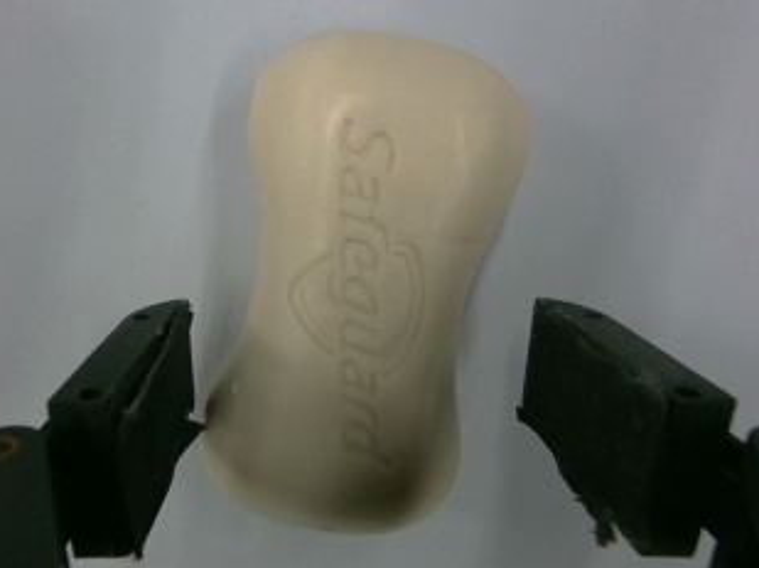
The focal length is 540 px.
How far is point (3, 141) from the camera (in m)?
0.115
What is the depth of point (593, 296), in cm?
12.2
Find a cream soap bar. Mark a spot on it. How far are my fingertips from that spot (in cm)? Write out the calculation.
Where the fingertips would meet: at (362, 330), depth ≈ 11.4 cm
Cream soap bar: at (386, 124), depth ≈ 9.2 cm
Forward = object depth − fingertip depth = 9.2 − 11.4 = -2.2 cm
Right of the fingertips ≈ 0.2 cm
Down from the fingertips ≈ -3.7 cm
Total distance = √(forward² + right² + down²) = √((-2.2)² + 0.2² + (-3.7)²) = 4.3 cm
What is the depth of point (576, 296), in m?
0.122
